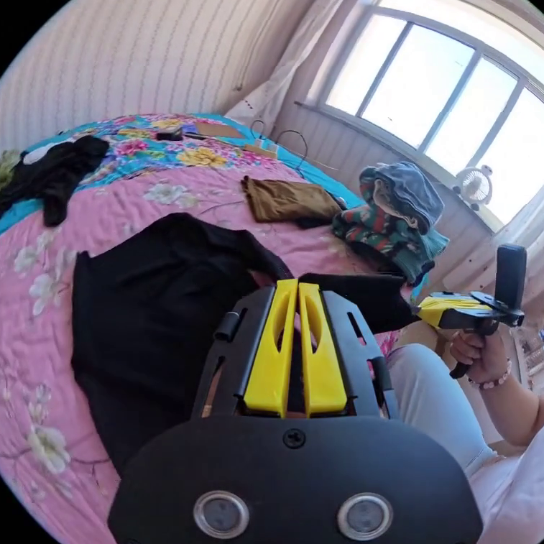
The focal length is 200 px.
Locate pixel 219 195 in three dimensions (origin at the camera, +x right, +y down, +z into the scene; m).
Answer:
(-0.149, -0.212, 0.536)

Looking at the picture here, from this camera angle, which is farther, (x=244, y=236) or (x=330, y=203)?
(x=330, y=203)

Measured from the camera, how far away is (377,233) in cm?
47.0

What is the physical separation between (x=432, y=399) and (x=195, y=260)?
514mm

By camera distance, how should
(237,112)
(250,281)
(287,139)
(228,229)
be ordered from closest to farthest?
(250,281) → (228,229) → (237,112) → (287,139)

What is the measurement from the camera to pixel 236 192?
57.0 cm

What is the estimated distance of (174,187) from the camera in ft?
1.66

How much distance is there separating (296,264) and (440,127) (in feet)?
4.82

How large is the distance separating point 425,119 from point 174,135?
5.014 ft

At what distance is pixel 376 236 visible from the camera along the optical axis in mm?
469

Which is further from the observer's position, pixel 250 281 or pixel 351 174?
pixel 351 174

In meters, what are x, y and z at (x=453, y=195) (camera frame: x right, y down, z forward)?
(1.078, -0.487, 0.848)

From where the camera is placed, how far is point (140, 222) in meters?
0.40

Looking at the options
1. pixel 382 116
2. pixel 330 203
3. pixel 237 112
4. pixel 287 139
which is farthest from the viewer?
pixel 287 139

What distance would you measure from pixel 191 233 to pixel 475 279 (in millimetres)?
1461

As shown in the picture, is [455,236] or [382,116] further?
[382,116]

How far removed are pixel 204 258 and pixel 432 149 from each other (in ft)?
5.12

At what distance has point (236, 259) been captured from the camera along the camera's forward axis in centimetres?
37.6

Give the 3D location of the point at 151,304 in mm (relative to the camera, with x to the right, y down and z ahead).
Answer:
(-189, 47, 285)

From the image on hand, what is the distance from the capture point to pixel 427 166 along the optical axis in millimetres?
969

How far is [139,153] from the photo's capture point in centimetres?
61.6

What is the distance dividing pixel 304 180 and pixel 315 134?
3.069ft

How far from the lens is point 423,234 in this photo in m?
0.37
